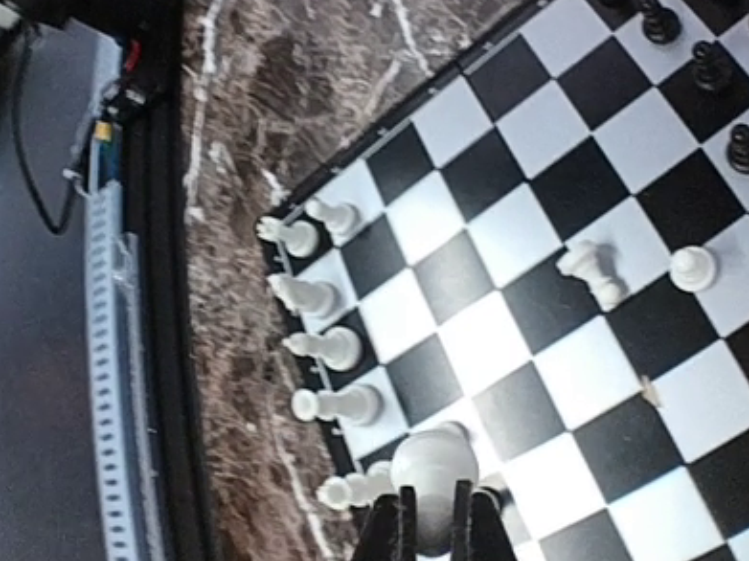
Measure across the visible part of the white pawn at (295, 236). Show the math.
Real span ≈ 2.9 cm
Edge pixels: (261, 219), (314, 246)
Span in the image = √((314 - 261)² + (246 - 219)²) = 59 px
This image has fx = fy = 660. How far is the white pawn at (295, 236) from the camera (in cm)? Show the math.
Depth = focal length × real span / span in the image = 660 × 2.9 / 59 = 32.4 cm
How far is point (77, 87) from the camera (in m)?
0.566
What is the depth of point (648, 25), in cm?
24.4
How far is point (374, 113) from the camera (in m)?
0.343
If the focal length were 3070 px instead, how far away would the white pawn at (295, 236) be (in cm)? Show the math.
Depth = focal length × real span / span in the image = 3070 × 2.9 / 59 = 150.9 cm
